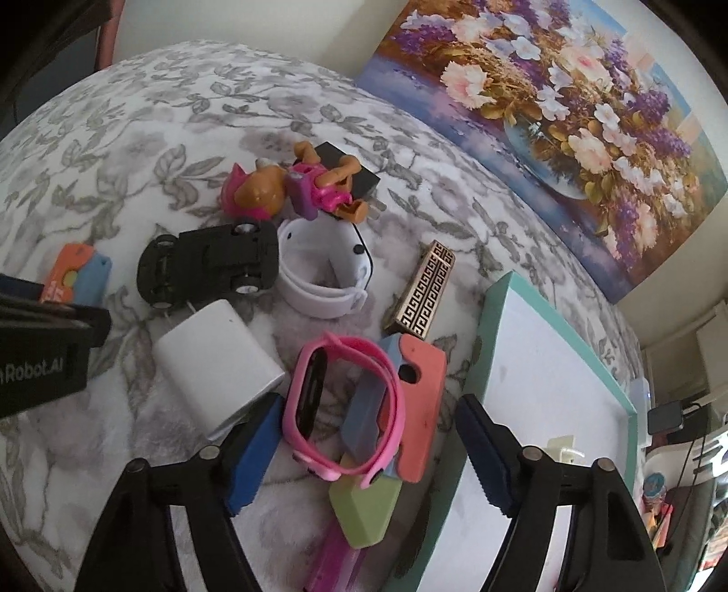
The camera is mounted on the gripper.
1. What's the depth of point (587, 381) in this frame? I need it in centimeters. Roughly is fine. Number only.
22
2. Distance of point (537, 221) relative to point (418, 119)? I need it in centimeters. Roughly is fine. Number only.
23
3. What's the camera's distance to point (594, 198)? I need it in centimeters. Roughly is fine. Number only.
29
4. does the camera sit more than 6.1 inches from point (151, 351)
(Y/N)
N
